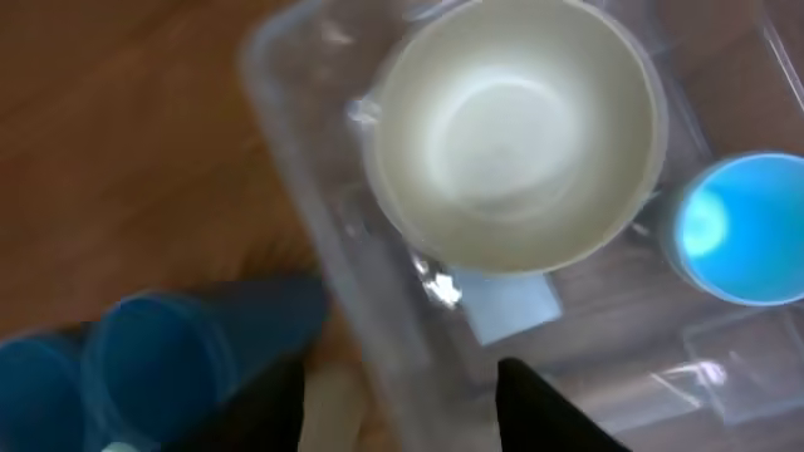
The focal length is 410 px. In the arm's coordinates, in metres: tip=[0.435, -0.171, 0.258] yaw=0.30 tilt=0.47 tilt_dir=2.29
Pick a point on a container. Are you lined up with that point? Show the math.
Container: pixel (603, 352)
Going straight down, the gripper lands at: (464, 259)
Offset right in the picture ≈ 0.115 m
Offset up in the picture ≈ -0.072 m
Picture right, in the arm's axes = (cos(yaw), sin(yaw)) = (cos(0.30), sin(0.30)) = (0.955, 0.296)
Picture up, in the arm's axes = (-sin(yaw), cos(yaw)) = (-0.296, 0.955)
Move = offset right × picture right + offset up × picture up = 0.115 × (0.955, 0.296) + (-0.072) × (-0.296, 0.955) = (0.131, -0.035) m
Goal = tip + move = (0.435, -0.171) + (0.131, -0.035) = (0.566, -0.206) m
Distance to move = √(0.131² + (-0.035)²) = 0.136 m
Lined up (within 0.02 m)? 0.136 ≥ 0.02, so no
